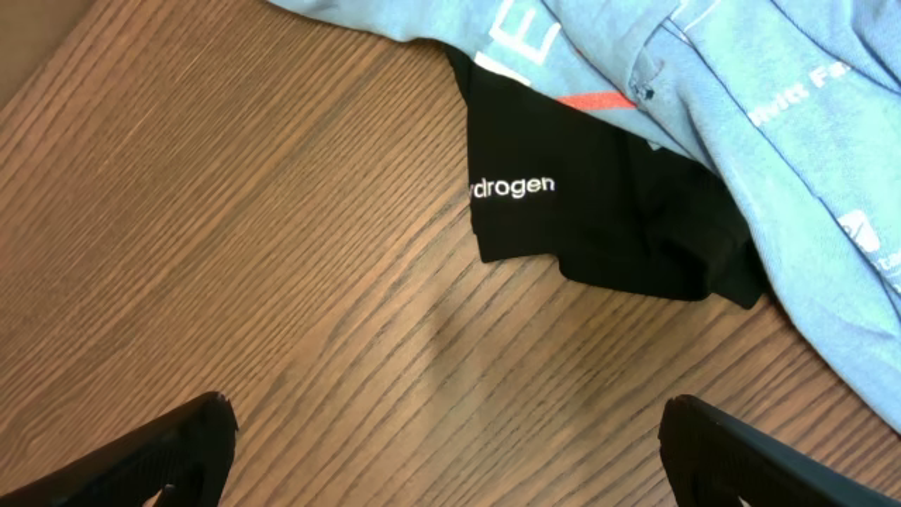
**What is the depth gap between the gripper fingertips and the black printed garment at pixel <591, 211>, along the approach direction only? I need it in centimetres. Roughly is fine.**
13 cm.

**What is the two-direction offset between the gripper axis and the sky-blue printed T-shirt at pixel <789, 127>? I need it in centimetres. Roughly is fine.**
Right: 14 cm, up: 4 cm.

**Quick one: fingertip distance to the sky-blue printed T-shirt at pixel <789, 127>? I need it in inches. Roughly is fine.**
7 in.

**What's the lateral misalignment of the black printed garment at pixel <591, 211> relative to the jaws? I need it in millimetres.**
Right: 68 mm.

